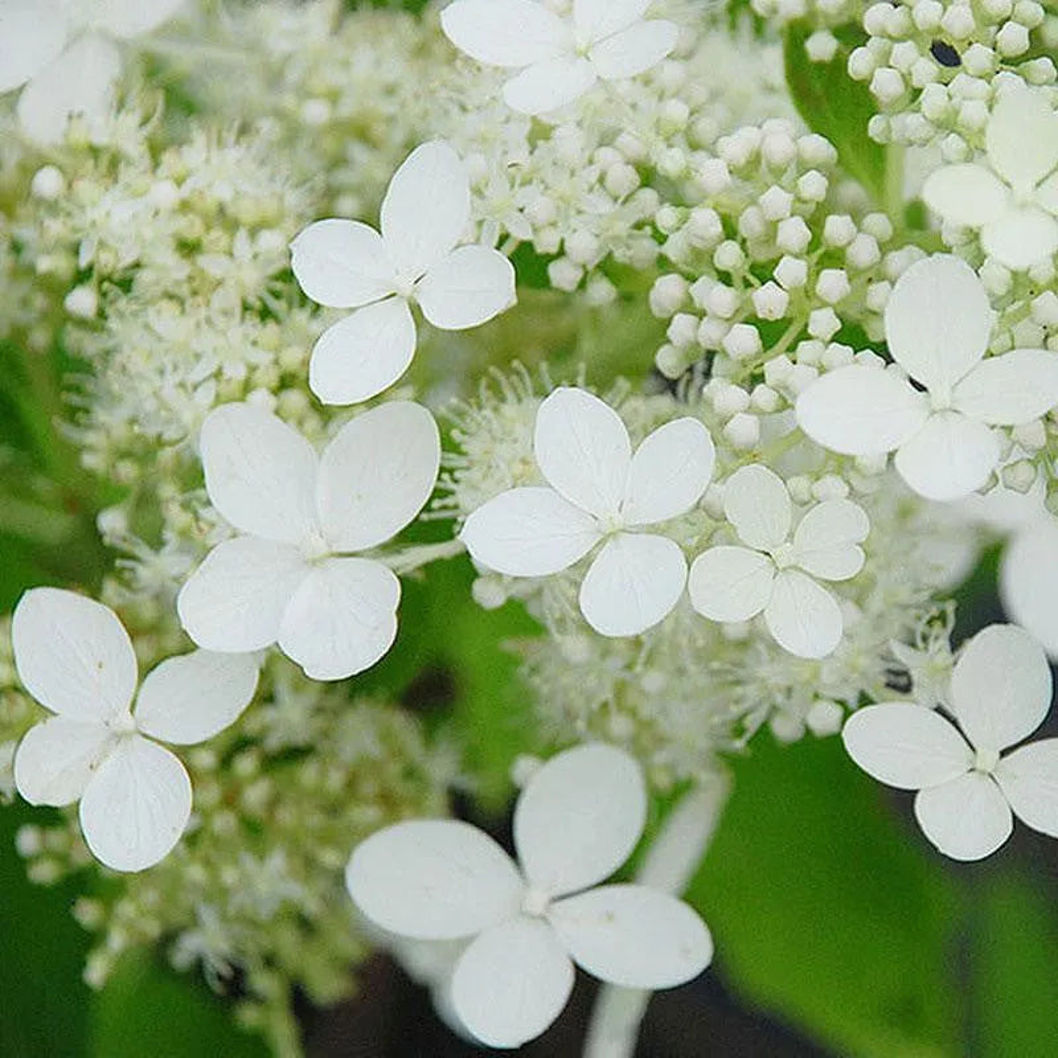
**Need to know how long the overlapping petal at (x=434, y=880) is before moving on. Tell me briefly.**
About 0.6 inches, I think.

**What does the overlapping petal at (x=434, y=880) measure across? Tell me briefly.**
Something like 0.4 inches.

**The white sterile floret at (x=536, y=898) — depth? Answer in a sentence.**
It's 10.7 inches away.

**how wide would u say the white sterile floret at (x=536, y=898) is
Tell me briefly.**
Somewhere near 1.2 inches.

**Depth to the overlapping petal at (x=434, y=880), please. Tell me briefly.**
Approximately 10.7 inches.

